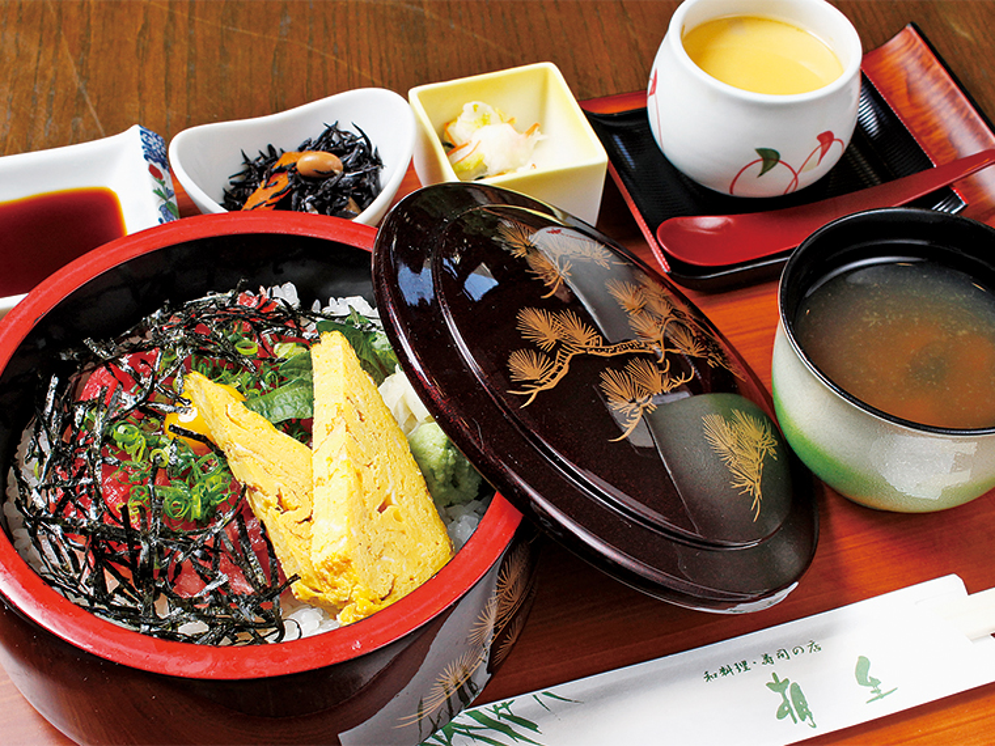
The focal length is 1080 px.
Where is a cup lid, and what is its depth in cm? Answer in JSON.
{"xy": [593, 395], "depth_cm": 32.1}
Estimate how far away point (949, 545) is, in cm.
39.2
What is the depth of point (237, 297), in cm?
39.0
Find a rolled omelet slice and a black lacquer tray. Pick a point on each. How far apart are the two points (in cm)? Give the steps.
Rolled omelet slice: pixel (365, 492), depth ~ 31.3 cm
Black lacquer tray: pixel (685, 196), depth ~ 48.4 cm
Offset across the image ~ 16.6 cm
Depth offset = 48.4 - 31.3 = 17.1 cm
Total distance = sqrt(offset across the image**2 + depth offset**2) = sqrt(16.6**2 + 17.1**2) = 23.8 cm
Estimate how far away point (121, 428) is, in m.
0.359
